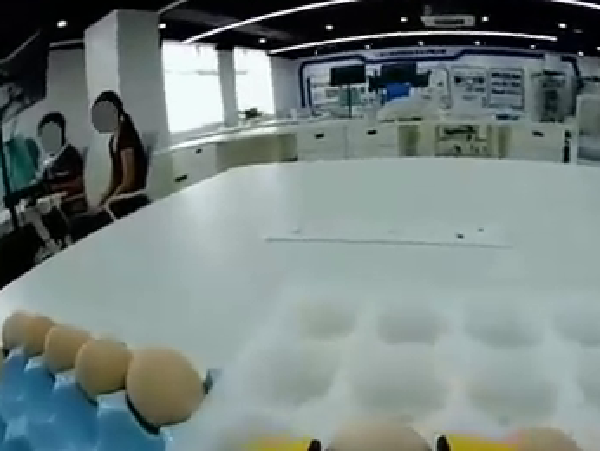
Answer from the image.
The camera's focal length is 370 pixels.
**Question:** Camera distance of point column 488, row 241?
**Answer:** approx. 36.1 cm

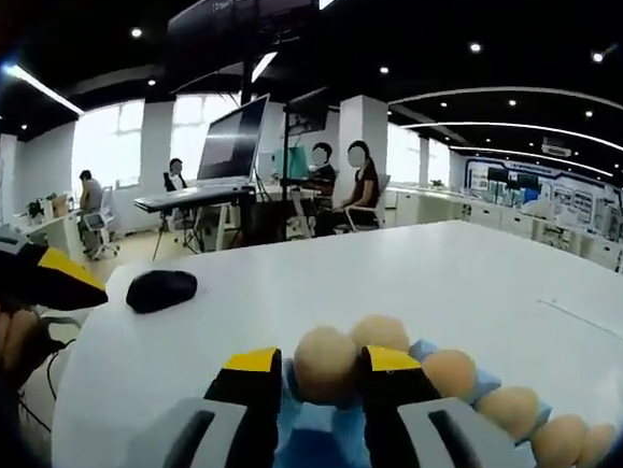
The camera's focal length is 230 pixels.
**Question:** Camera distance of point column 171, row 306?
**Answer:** approx. 21.6 cm

